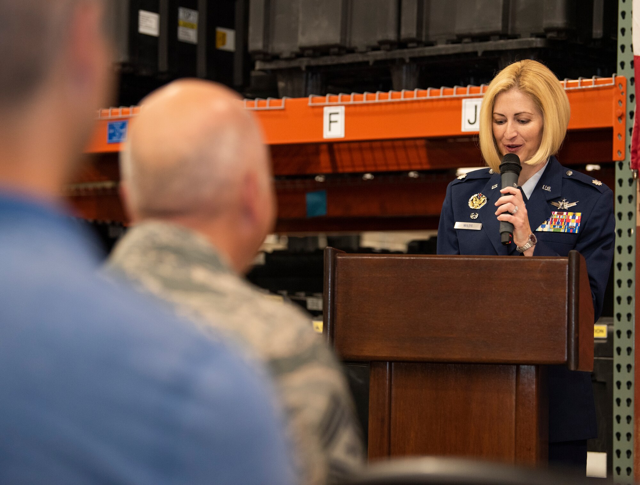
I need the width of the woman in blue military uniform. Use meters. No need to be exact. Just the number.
0.4
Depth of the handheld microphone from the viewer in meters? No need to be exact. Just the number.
2.9
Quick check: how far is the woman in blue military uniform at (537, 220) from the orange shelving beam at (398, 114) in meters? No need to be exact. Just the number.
0.8
